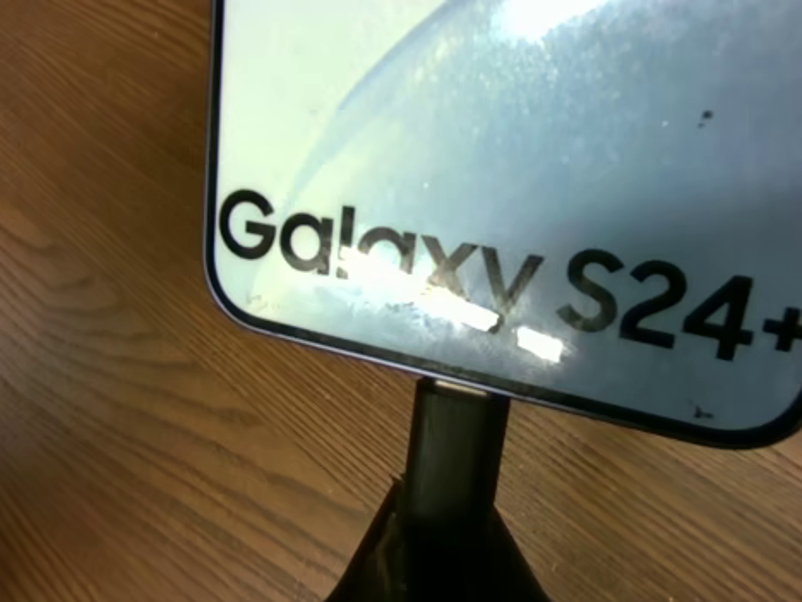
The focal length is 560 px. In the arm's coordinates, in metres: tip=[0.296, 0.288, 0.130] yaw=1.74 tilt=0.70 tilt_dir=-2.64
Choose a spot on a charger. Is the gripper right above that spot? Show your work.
Charger: pixel (460, 436)
Spot straight below the gripper: (545, 466)
Offset right in the picture ≈ 0.008 m, ignoring height (the point only appears left of the landing spot because of the viewpoint)
Offset up in the picture ≈ 0.013 m
Picture right, in the arm's axes = (cos(yaw), sin(yaw)) = (cos(1.74), sin(1.74)) = (-0.168, 0.986)
Picture up, in the arm's axes = (-sin(yaw), cos(yaw)) = (-0.986, -0.168)
Move = offset right · picture right + offset up · picture up = 0.008 · (-0.168, 0.986) + 0.013 · (-0.986, -0.168) = (-0.014, 0.006) m
Goal = tip + move = (0.296, 0.288) + (-0.014, 0.006) = (0.282, 0.294) m
Length of the move = √((-0.014)² + 0.006²) = 0.015 m
Lined up (within 0.02 m)? 0.015 < 0.02, so yes
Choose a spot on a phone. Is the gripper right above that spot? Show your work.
Phone: pixel (562, 155)
Spot straight below the gripper: (545, 466)
Offset right in the picture ≈ 0.023 m
Offset up in the picture ≈ 0.042 m
Picture right, in the arm's axes = (cos(yaw), sin(yaw)) = (cos(1.74), sin(1.74)) = (-0.168, 0.986)
Picture up, in the arm's axes = (-sin(yaw), cos(yaw)) = (-0.986, -0.168)
Move = offset right · picture right + offset up · picture up = 0.023 · (-0.168, 0.986) + 0.042 · (-0.986, -0.168) = (-0.045, 0.016) m
Goal = tip + move = (0.296, 0.288) + (-0.045, 0.016) = (0.251, 0.304) m
Length of the move = √((-0.045)² + 0.016²) = 0.048 m
Lined up (within 0.02 m)? 0.048 ≥ 0.02, so no
